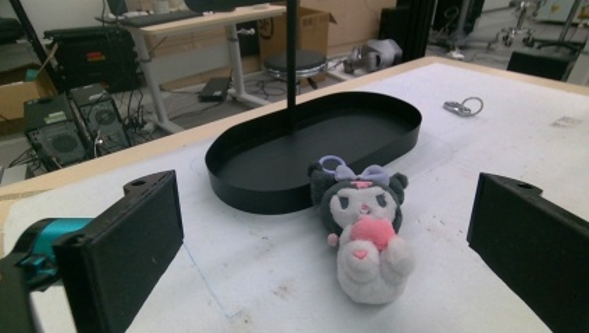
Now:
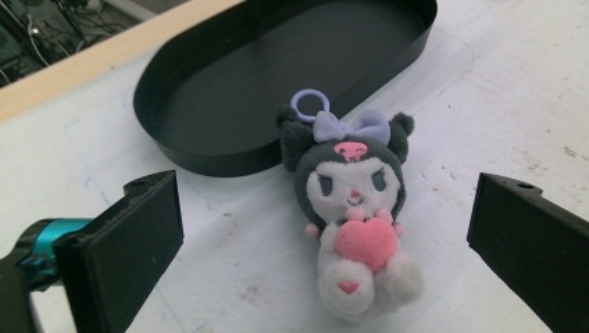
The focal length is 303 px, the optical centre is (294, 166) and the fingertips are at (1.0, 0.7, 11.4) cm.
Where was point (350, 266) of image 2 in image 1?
[361, 242]
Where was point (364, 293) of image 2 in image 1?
[372, 259]
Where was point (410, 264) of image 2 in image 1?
[404, 243]
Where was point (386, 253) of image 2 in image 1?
[387, 236]
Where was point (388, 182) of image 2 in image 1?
[388, 202]
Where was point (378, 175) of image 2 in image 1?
[381, 197]
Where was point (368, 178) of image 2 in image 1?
[373, 197]
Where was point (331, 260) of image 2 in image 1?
[347, 243]
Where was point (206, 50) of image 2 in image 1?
[255, 137]
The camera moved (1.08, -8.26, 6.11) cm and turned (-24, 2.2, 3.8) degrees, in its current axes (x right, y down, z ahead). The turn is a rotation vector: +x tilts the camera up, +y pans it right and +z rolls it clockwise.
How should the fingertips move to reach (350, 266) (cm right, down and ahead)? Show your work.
Match in image 1: (361, 242)
Lens distortion: small
Without the rotation = (361, 242) rotated by (24, -2.2, -3.8) degrees = (349, 109)
Parallax in y = 109 - 266 = -157 px
Pixels from centre = 109 - 166 = -57 px
Depth = (focal length * move down - pixels from centre * move ahead) / parallax = (303 * (-8.26) - (-57) * 6.11) / (-157) = (-2502.78 - (-348.27)) / (-157) = -2154.51 / (-157) = 13.7 cm
Right of the camera = (x - centre x) * depth / focal length = (350 - 294) * 13.7 / 303 = 2.5 cm
Down from the camera = (y - centre y) * depth / focal length = (266 - 166) * 13.7 / 303 = 4.5 cm
From the fingertips = (right, down, depth) - fingertips = (2.5, 4.5, 13.7) - (1.0, 0.7, 11.4) = (1.5, 3.8, 2.3) cm
Would closing now pinch that exact spot? no
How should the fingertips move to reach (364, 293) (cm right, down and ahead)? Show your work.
Match in image 1: (372, 259)
Lens distortion: small
Without the rotation = (372, 259) rotated by (24, -2.2, -3.8) degrees = (359, 124)
Parallax in y = 124 - 293 = -169 px
Pixels from centre = 124 - 166 = -42 px
Depth = (focal length * move down - pixels from centre * move ahead) / parallax = (303 * (-8.26) - (-42) * 6.11) / (-169) = (-2502.78 - (-256.62)) / (-169) = -2246.16 / (-169) = 13.3 cm
Right of the camera = (x - centre x) * depth / focal length = (364 - 294) * 13.3 / 303 = 3.1 cm
Down from the camera = (y - centre y) * depth / focal length = (293 - 166) * 13.3 / 303 = 5.6 cm
From the fingertips = (right, down, depth) - fingertips = (3.1, 5.6, 13.3) - (1.0, 0.7, 11.4) = (2.1, 4.9, 1.9) cm
Would closing now pinch that exact spot? no
